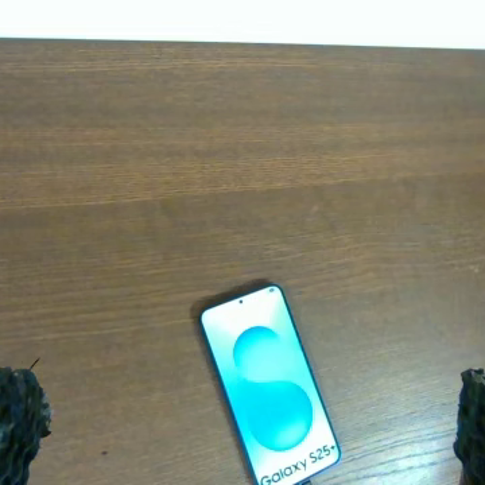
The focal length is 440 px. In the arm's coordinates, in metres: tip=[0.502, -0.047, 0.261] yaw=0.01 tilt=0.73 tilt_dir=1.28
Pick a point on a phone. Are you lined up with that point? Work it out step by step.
Phone: pixel (290, 443)
Where the gripper would land if lowered vertically: (169, 359)
Offset right in the image: about 0.099 m
Offset up in the image: about -0.065 m
Image right, in the arm's axes = (cos(yaw), sin(yaw)) = (cos(0.01), sin(0.01)) = (1.000, 0.010)
Image up, in the arm's axes = (-sin(yaw), cos(yaw)) = (-0.010, 1.000)
Move = offset right * image right + offset up * image up = 0.099 * (1.000, 0.010) + (-0.065) * (-0.010, 1.000) = (0.100, -0.064) m
New position = tip + move = (0.502, -0.047) + (0.100, -0.064) = (0.602, -0.111) m
Length of the move = sqrt(0.100^2 + (-0.064)^2) = 0.119 m
Lined up (within 0.02 m)? 0.119 >= 0.02, so no
